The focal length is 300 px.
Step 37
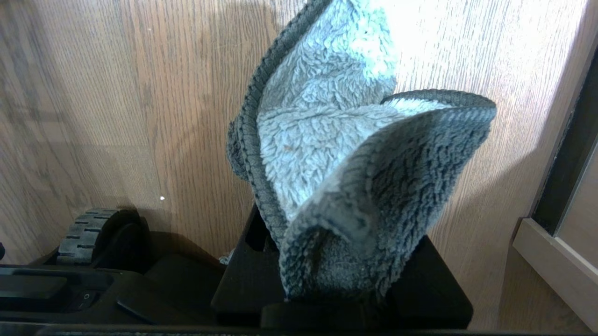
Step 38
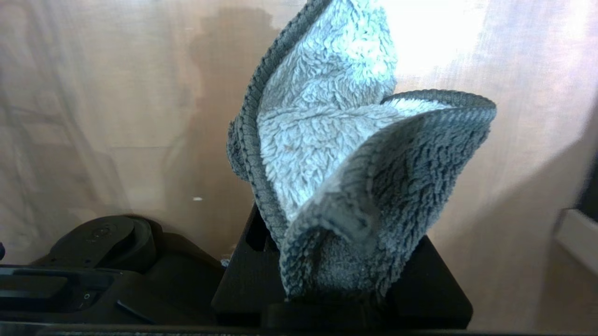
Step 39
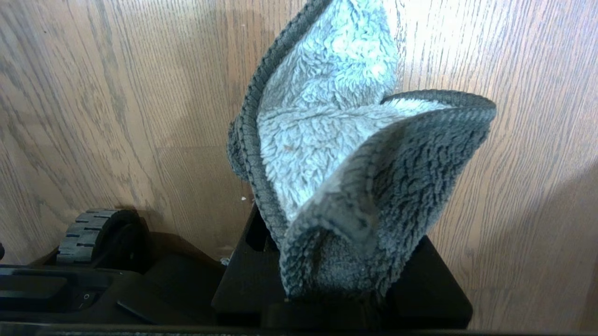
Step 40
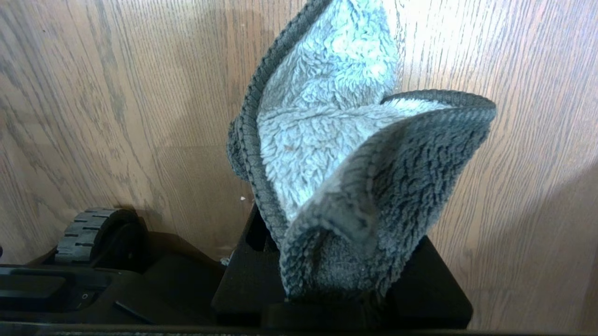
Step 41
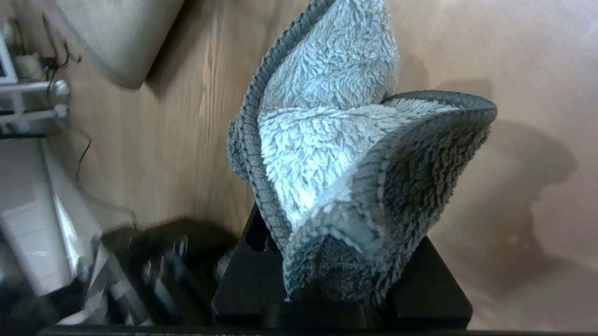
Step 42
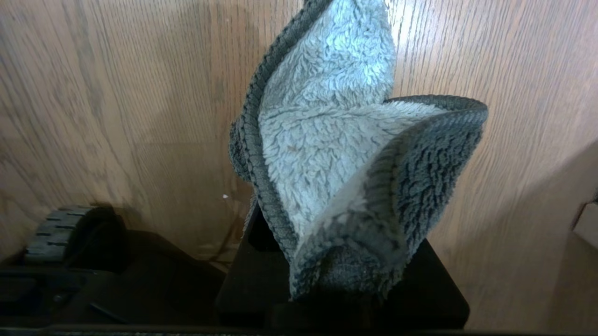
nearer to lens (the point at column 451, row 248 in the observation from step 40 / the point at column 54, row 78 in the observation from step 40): point at column 54, row 78 in the observation from step 40
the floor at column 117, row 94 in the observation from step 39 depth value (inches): 18.5
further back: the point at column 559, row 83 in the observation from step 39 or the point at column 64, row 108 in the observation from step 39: point at column 64, row 108 in the observation from step 39
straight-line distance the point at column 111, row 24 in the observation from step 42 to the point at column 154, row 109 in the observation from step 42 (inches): 5.0
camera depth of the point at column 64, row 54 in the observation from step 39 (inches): 17.7
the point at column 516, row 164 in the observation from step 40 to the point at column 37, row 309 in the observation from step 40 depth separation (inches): 4.9
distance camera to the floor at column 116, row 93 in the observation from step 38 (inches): 18.5
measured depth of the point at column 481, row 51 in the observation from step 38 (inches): 15.8
